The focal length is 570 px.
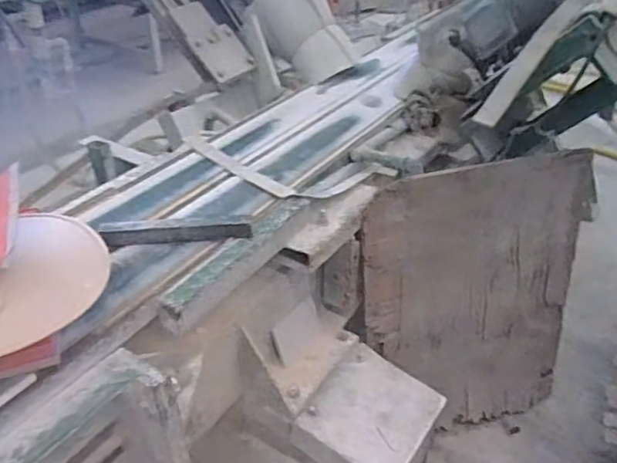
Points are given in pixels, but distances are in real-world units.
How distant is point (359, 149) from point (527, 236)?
431 mm

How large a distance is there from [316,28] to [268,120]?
0.357 m

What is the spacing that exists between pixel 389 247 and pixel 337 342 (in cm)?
23.8

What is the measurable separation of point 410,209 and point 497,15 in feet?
1.539

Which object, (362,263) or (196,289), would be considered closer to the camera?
(196,289)

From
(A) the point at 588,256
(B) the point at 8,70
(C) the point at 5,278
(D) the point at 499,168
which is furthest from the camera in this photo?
(B) the point at 8,70

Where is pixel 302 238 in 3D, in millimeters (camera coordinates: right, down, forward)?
(-11, 14, 1111)

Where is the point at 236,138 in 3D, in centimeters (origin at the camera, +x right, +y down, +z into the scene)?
(-17.4, -22.4, 137.0)

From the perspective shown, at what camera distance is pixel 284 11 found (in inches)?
63.63

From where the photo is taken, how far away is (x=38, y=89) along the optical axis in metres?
2.446

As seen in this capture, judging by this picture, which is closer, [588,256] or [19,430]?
[19,430]

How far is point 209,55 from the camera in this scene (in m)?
1.584

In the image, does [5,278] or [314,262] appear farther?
[314,262]

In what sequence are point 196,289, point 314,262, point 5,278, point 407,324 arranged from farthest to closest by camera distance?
point 407,324 → point 314,262 → point 196,289 → point 5,278

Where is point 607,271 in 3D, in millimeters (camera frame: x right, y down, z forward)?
(988, 131, 1882)

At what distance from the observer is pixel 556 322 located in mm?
1486

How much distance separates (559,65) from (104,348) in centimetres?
90.5

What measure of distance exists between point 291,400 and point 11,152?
1868 mm

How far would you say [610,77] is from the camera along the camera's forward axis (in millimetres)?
987

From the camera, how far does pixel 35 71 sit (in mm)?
2423

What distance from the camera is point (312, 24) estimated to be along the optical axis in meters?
1.614

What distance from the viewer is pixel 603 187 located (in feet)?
7.845

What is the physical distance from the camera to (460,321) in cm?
139.5
